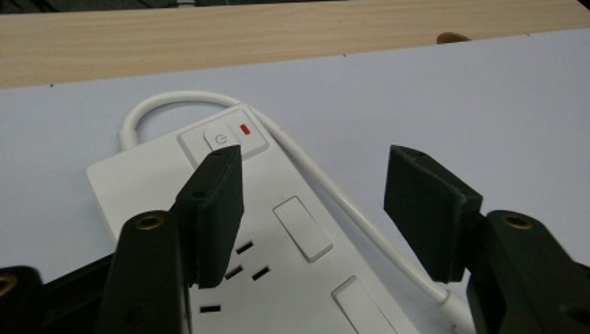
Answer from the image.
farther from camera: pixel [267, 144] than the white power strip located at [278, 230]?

yes

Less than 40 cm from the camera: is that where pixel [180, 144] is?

yes

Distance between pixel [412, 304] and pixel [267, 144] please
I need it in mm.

110 mm

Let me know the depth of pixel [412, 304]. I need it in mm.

152 mm

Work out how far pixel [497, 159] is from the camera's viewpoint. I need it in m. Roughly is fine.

0.21 m

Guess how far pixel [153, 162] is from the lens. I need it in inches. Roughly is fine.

6 in

